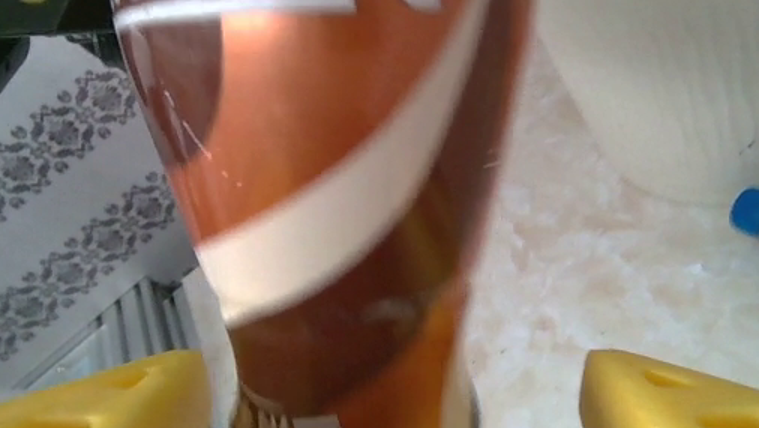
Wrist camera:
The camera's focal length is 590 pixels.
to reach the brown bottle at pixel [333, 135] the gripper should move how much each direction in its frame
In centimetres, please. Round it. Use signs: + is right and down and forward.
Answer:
-1, -5, -1
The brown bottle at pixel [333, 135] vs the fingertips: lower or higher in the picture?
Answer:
higher
